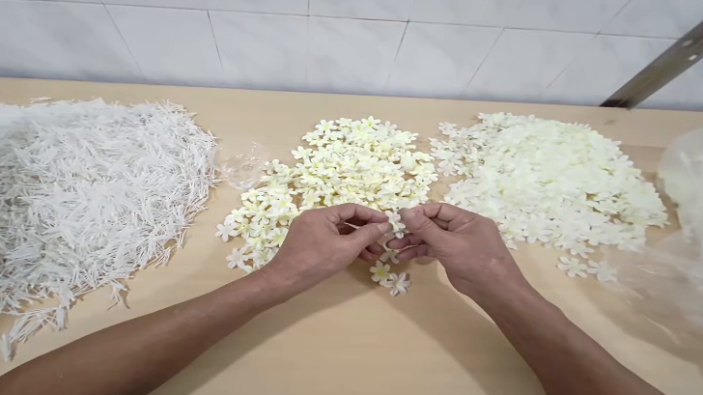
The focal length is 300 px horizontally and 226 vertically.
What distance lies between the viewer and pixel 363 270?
360 millimetres

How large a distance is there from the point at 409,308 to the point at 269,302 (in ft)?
0.539

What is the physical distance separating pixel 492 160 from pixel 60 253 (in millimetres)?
572

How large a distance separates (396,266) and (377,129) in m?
0.288

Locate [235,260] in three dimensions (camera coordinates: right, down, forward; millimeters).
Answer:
(-136, 98, 343)

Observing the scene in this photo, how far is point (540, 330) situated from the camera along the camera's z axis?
0.890ft

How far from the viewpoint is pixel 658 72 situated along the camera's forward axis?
60.2 centimetres

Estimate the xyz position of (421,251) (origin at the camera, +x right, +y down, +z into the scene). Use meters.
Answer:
(0.075, 0.079, 0.348)

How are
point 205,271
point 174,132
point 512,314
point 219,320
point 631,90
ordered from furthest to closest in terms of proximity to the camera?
1. point 631,90
2. point 174,132
3. point 205,271
4. point 512,314
5. point 219,320

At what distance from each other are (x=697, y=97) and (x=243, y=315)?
38.75 inches

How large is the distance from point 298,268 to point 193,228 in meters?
0.189

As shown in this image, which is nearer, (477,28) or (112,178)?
(112,178)

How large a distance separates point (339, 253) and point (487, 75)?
0.535 m

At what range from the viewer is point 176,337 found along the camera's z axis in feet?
0.739

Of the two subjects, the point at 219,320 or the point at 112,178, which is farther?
the point at 112,178

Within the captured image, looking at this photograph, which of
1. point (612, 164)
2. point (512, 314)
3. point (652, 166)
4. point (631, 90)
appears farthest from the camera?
point (631, 90)

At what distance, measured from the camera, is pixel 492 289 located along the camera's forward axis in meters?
0.280

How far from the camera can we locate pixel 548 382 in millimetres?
284

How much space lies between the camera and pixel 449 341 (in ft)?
1.079

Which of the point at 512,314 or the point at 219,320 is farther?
the point at 512,314

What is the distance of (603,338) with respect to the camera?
370mm

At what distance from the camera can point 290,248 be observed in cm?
27.3

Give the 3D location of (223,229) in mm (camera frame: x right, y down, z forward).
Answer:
(-160, 53, 363)
